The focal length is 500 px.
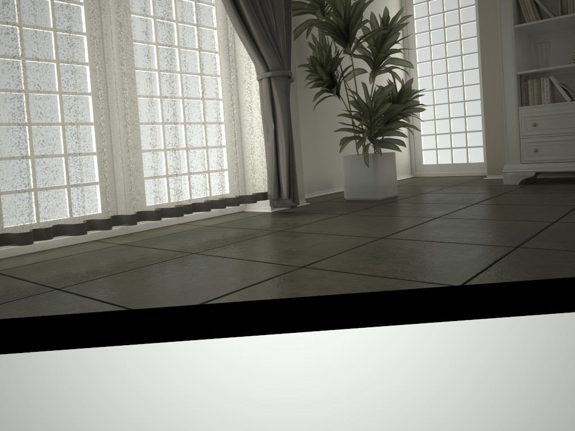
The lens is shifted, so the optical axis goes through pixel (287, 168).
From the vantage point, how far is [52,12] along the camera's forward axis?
232 cm

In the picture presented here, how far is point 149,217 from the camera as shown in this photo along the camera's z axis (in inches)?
107

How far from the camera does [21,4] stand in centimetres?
226

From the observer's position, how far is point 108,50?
8.51ft

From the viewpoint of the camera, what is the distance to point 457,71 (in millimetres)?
5494

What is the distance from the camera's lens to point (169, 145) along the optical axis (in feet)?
9.14

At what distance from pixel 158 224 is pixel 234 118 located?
2.70ft

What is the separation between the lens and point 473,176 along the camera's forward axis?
5.40 meters

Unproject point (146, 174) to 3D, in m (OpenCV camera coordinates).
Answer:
(-0.77, 0.03, 2.71)

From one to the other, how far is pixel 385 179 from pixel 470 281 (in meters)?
2.39

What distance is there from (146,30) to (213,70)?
0.50m

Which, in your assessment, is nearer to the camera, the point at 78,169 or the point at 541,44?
the point at 78,169

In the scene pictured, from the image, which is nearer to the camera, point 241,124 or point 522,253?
point 522,253

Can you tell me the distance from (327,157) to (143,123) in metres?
2.23

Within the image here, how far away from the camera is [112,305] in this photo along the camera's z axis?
150 centimetres

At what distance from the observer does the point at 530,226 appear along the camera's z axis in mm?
2289

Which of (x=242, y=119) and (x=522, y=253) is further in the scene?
(x=242, y=119)

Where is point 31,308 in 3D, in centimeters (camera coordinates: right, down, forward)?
(-79, 43, 153)

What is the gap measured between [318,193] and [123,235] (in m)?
2.01

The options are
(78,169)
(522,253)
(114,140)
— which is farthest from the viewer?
(114,140)

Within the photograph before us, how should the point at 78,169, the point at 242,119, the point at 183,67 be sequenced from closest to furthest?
the point at 78,169 < the point at 183,67 < the point at 242,119

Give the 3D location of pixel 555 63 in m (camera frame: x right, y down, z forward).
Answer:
(2.38, -0.94, 4.40)

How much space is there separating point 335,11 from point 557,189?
207 cm
